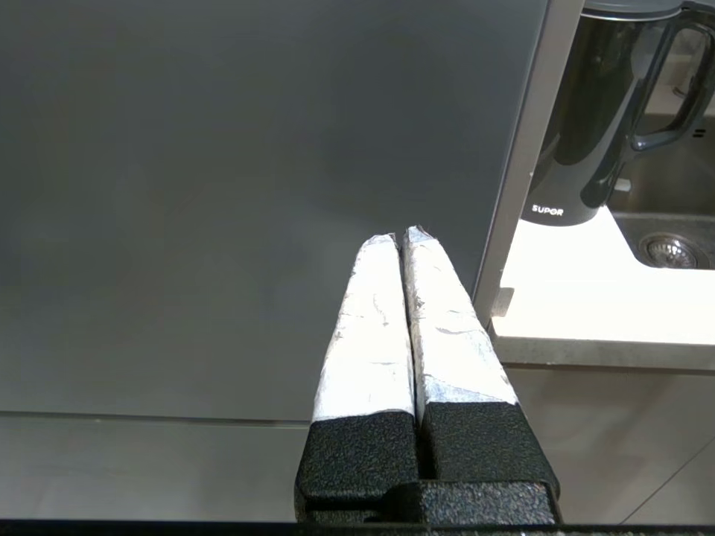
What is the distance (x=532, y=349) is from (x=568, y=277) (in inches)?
4.09

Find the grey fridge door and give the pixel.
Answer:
(176,185)

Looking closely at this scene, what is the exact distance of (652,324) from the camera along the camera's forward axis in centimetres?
45.8

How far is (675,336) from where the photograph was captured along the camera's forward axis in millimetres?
445

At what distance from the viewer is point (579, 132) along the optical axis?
0.457m

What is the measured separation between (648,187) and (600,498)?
0.544 metres

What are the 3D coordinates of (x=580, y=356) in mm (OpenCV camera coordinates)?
(208, 83, 449)

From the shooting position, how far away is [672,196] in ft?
2.911

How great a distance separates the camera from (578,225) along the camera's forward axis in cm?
55.3

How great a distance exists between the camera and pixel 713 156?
2.727ft

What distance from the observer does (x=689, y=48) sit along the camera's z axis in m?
0.450

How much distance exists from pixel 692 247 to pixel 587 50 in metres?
0.614

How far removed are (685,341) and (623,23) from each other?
0.932ft

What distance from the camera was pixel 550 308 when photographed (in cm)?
46.6

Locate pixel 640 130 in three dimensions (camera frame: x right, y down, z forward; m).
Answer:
(0.298, -0.145, 0.510)
